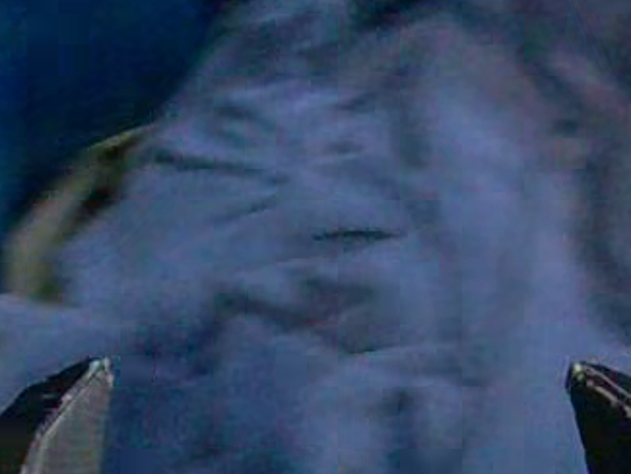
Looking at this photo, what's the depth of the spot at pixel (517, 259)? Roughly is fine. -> Maybe 8 inches.
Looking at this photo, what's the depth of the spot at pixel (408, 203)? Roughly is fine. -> Maybe 9 inches.
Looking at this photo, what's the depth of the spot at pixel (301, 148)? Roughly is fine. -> Maybe 9 inches.
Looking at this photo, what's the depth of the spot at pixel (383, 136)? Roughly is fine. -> Maybe 9 inches.
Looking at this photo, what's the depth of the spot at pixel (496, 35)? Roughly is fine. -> Maybe 10 inches.
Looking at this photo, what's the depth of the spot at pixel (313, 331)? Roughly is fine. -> Maybe 8 inches.
